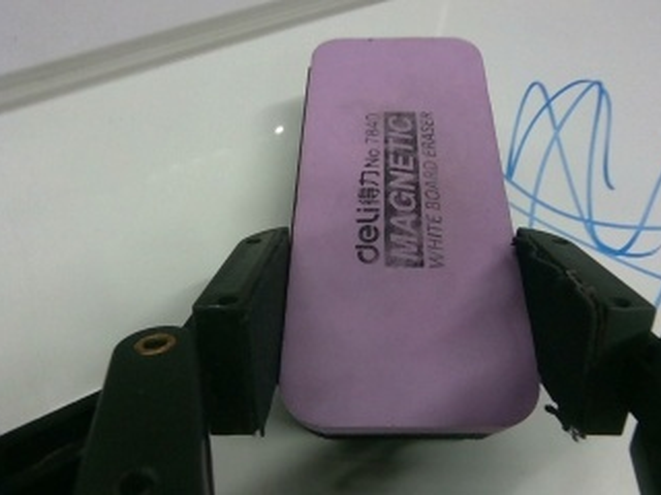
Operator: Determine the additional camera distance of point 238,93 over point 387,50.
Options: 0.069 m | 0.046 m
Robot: 0.046 m
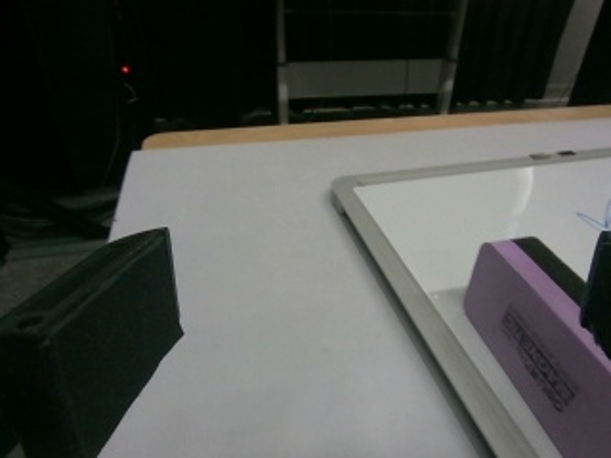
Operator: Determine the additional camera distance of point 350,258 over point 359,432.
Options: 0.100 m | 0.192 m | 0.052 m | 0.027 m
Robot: 0.100 m
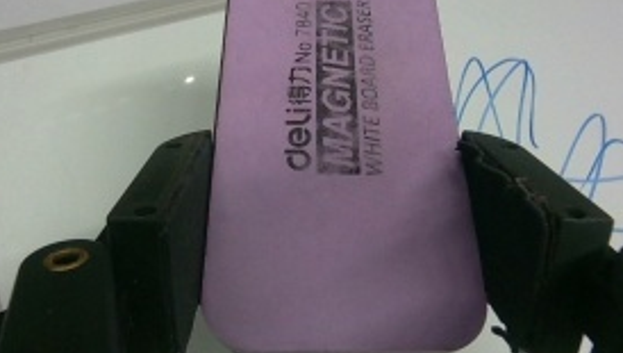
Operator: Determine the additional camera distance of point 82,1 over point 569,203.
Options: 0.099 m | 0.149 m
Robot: 0.149 m
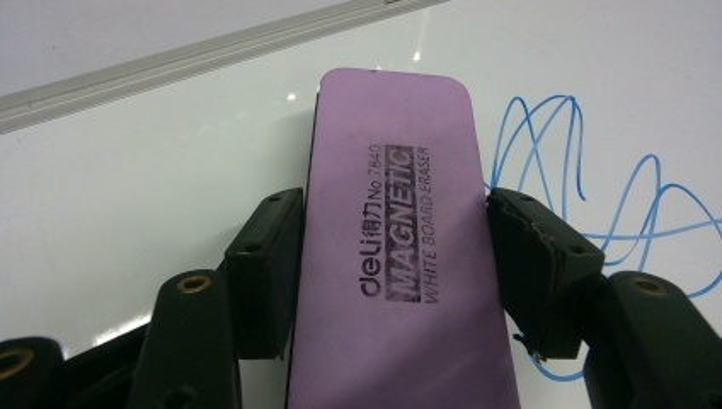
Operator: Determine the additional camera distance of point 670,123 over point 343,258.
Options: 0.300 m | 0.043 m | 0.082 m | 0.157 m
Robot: 0.082 m
